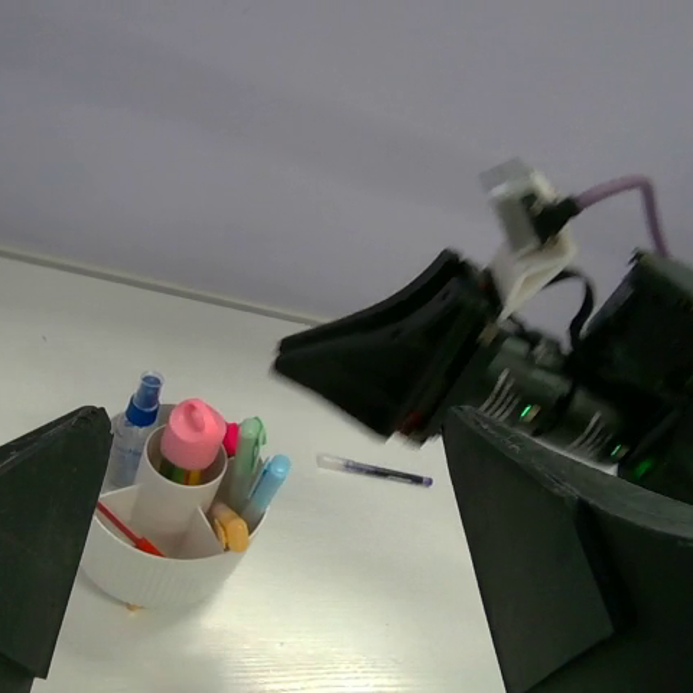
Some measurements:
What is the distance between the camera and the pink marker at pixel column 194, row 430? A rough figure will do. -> 40 cm
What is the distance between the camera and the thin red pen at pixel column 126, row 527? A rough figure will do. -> 41 cm
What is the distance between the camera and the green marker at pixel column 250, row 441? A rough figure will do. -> 43 cm
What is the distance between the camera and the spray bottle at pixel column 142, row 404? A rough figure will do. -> 42 cm
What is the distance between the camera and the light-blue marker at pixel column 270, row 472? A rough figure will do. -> 40 cm
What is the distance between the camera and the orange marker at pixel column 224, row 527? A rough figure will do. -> 39 cm
